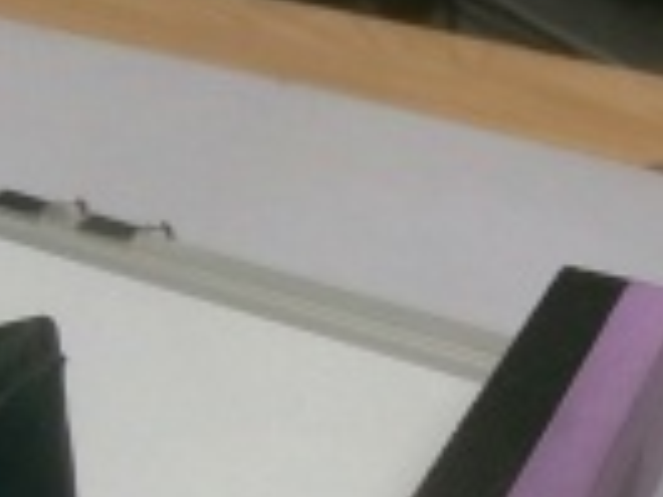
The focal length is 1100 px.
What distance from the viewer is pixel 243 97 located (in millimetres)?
415

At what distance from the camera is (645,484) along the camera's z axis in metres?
0.224

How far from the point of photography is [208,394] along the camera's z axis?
0.278 metres

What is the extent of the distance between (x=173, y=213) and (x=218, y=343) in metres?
0.078

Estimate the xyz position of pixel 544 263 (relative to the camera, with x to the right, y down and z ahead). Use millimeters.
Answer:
(64, 5, 322)

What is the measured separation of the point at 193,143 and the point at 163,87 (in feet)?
0.141

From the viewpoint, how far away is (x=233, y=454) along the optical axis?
26.1cm

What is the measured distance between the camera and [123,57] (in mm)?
449

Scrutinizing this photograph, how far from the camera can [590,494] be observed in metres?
0.181

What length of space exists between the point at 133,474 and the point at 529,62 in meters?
0.277

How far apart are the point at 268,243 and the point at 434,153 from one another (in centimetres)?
7.2

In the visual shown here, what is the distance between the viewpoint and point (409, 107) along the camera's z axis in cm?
44.3

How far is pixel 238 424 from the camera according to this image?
0.882 ft

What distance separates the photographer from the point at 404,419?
0.865 ft

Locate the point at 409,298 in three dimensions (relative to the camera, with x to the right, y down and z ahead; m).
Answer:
(0.023, 0.015, 0.314)

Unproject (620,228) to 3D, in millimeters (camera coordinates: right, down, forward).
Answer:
(90, -6, 332)

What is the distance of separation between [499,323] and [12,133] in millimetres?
199
